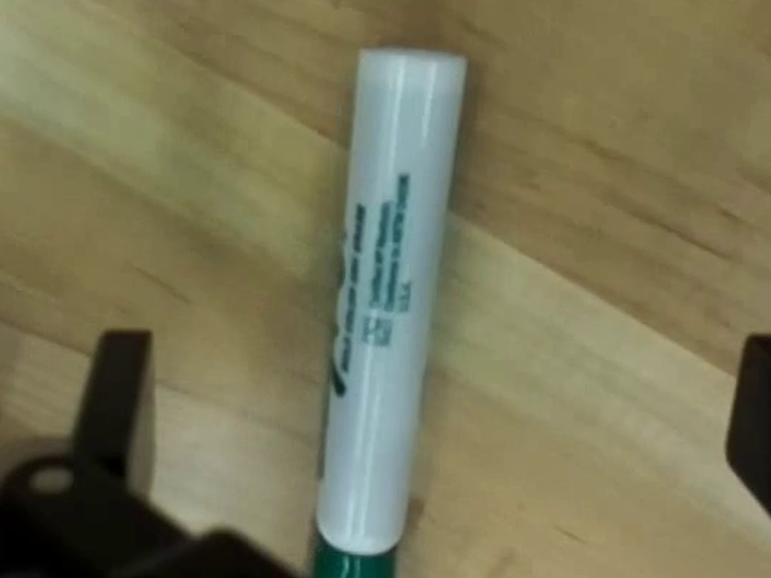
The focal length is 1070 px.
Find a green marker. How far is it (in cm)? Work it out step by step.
Position in the image: (388, 301)
Opposite edges: (333, 332), (428, 344)
Size in pixels = √((428 - 333)² + (344 - 332)²) = 96 px
Actual size ≈ 1.7 cm
Distance = focal length · actual size / size in pixels = 1070 · 1.7 / 96 = 18.9 cm
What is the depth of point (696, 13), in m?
0.192
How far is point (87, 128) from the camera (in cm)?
20.0
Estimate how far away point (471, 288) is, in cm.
20.5
